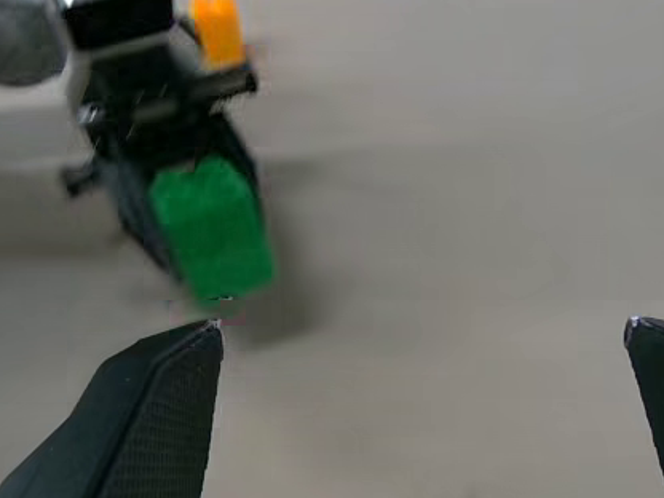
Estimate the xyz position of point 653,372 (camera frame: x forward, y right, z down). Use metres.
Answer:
(0.091, 0.048, 0.019)

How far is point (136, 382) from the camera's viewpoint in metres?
0.073

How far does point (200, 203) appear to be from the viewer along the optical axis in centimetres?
24.3

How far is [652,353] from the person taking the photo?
0.297 ft

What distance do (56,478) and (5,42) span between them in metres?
0.312

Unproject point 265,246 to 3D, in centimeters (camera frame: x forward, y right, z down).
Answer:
(25.6, -2.6, -0.1)

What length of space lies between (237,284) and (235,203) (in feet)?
0.116

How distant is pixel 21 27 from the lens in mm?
313

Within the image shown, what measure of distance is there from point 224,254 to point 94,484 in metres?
0.195

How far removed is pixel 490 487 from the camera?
0.689 ft

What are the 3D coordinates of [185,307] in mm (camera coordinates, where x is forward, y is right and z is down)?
(292, -67, 27)

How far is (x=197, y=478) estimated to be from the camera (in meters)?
0.086

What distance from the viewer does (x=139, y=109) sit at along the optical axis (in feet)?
0.902

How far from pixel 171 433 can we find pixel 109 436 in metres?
0.013

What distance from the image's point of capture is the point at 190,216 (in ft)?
0.795

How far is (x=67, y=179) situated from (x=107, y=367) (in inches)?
10.06

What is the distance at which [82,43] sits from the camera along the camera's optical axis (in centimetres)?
25.3
